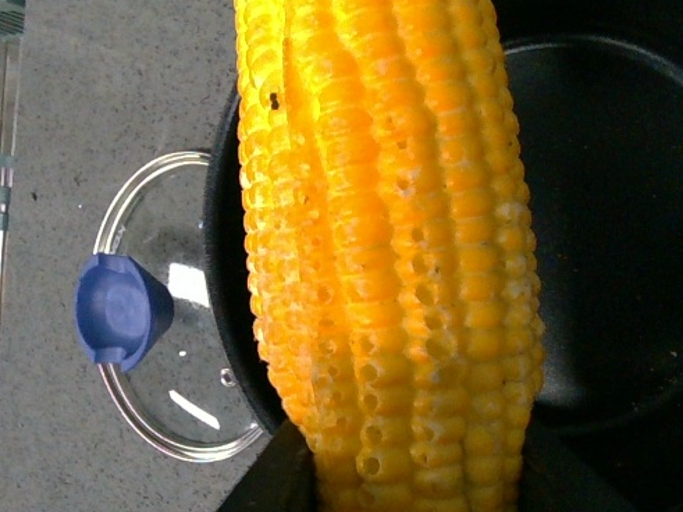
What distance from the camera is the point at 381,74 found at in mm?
80

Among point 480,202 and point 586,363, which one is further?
point 586,363

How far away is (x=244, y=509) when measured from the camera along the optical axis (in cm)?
6.8

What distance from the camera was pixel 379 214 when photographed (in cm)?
7.9

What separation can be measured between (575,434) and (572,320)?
41mm

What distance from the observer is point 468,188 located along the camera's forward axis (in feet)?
0.261

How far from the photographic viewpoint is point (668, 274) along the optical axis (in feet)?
0.608

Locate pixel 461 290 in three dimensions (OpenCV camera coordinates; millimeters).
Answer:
(17, 5, 78)

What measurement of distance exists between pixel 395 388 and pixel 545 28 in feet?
0.540

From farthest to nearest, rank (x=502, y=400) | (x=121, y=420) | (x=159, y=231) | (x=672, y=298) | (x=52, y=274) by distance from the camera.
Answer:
(x=52, y=274)
(x=121, y=420)
(x=159, y=231)
(x=672, y=298)
(x=502, y=400)

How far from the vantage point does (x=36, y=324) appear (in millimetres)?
401

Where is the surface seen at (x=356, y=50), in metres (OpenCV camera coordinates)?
(0.002, -0.030, 0.081)

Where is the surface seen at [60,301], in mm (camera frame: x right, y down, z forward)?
(-195, 32, 383)

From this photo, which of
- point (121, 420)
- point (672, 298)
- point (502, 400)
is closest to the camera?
point (502, 400)

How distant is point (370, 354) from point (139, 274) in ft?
0.656

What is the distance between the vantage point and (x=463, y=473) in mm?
76

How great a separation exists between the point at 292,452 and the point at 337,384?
0.039ft

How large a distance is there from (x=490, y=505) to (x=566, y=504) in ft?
0.037

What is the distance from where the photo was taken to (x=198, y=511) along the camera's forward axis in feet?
1.013

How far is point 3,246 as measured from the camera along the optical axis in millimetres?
447

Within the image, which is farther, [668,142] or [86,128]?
[86,128]

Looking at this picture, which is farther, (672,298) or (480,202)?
(672,298)
